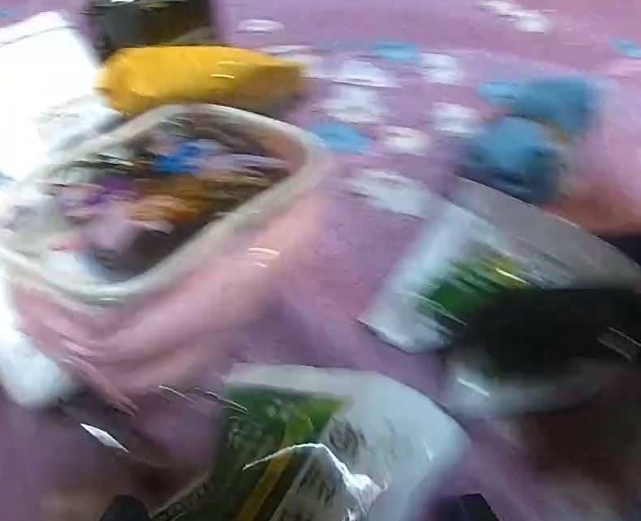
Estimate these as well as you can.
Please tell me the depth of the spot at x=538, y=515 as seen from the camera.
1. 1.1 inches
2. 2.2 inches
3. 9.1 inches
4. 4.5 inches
4.
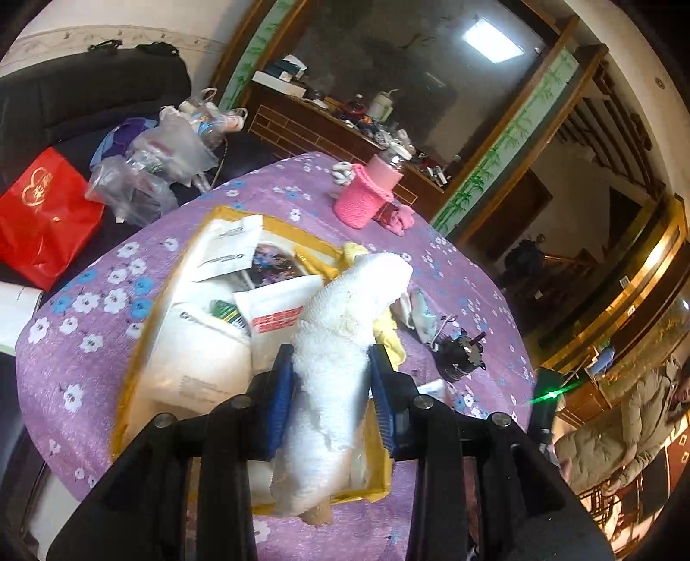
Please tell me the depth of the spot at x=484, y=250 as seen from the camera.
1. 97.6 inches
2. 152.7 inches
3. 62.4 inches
2.
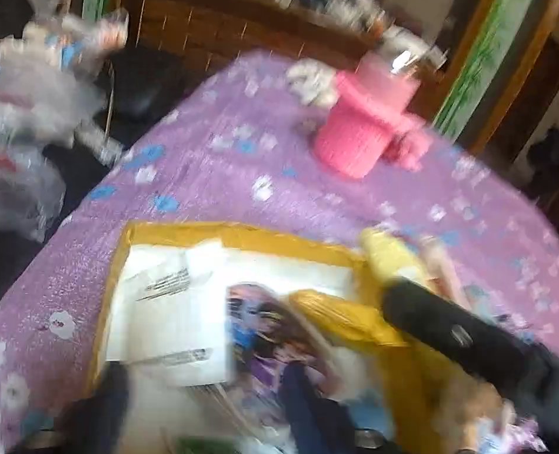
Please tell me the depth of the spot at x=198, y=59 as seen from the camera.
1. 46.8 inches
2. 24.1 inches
1.
